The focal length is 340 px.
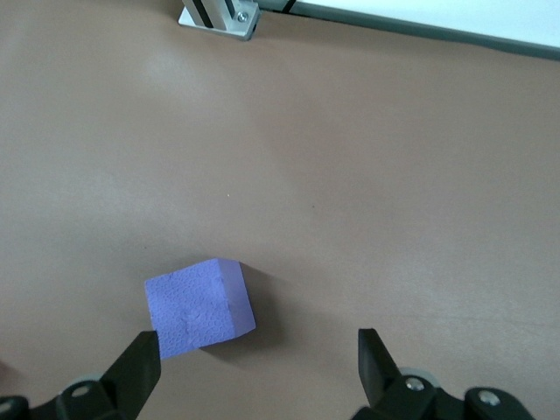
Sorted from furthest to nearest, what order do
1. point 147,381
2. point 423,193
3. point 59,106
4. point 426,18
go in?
point 59,106 → point 426,18 → point 423,193 → point 147,381

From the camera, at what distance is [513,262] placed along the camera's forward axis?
26.9 centimetres

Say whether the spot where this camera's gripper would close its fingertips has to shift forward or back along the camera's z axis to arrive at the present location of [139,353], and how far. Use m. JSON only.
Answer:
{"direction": "back", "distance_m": 0.035}

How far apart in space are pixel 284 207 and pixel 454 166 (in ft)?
0.498

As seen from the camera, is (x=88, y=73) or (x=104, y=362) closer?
(x=104, y=362)

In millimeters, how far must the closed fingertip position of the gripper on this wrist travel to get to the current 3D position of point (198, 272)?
95

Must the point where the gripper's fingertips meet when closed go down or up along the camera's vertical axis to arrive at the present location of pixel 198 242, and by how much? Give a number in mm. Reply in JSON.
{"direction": "up", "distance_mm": 31}

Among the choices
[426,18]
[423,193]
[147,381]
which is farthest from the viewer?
[426,18]

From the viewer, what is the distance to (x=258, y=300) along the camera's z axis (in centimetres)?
29.2

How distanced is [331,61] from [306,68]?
0.025 meters

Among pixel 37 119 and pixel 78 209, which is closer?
pixel 78 209

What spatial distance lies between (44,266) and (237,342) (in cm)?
20.7

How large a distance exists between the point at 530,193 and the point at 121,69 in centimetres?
41.4

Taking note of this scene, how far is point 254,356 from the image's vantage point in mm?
283

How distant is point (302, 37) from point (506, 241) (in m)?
0.267

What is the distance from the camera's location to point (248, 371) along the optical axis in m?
0.281

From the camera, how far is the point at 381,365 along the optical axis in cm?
11.7

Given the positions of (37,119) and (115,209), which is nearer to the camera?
(115,209)

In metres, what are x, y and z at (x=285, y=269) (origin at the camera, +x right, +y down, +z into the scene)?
(0.003, 0.051, 0.294)

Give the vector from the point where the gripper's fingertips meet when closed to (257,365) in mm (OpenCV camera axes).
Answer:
(-10, 68, 117)

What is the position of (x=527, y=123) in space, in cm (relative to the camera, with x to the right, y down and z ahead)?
(21.2, -7.6, 29.1)

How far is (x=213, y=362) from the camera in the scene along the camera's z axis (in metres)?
0.286

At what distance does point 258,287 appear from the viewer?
0.294 metres

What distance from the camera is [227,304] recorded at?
0.236 m

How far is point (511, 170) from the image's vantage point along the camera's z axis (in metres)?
0.284

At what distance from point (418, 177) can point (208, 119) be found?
20.6cm

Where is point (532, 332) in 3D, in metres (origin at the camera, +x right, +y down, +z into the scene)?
(0.192, 0.093, 0.257)
